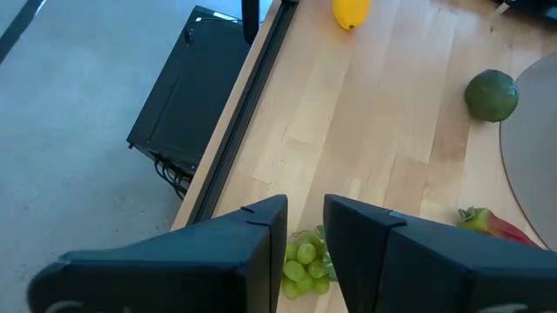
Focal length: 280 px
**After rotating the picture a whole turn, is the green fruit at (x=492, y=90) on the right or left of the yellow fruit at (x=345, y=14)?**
right

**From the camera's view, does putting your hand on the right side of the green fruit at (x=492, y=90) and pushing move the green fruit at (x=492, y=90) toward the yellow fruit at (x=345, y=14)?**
yes

